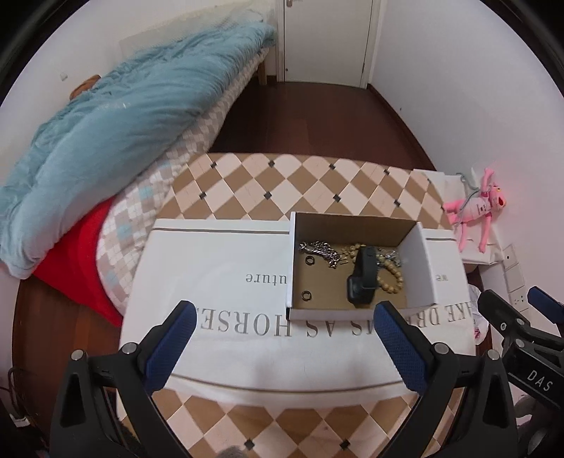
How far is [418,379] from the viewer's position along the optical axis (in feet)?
0.194

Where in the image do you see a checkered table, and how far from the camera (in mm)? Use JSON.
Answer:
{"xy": [282, 183], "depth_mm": 385}

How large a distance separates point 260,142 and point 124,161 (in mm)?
980

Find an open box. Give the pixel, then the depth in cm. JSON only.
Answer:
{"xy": [358, 311], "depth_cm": 21.1}

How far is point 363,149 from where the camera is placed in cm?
116.3

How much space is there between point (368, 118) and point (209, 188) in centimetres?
152.4

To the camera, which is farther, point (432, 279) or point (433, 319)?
point (433, 319)

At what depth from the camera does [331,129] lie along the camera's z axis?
126.5 cm

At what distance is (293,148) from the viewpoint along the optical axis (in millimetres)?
1150

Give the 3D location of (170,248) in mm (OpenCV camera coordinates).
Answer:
(-184, 14, 318)

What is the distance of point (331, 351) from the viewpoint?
0.798 ft

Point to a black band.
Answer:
[363, 277]

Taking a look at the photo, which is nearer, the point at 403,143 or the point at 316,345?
the point at 316,345

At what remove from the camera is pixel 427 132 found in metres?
1.000

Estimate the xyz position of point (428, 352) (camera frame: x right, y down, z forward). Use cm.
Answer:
(5.8, 4.5, 6.3)

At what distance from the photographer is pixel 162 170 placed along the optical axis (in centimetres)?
39.6

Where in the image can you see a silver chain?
(319, 250)

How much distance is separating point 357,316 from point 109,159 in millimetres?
467

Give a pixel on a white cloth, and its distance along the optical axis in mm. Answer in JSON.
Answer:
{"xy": [219, 267], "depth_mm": 303}

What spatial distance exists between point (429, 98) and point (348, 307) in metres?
1.378

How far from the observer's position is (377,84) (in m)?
1.545

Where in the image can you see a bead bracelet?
[389, 277]

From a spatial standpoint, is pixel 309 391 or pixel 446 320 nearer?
pixel 309 391
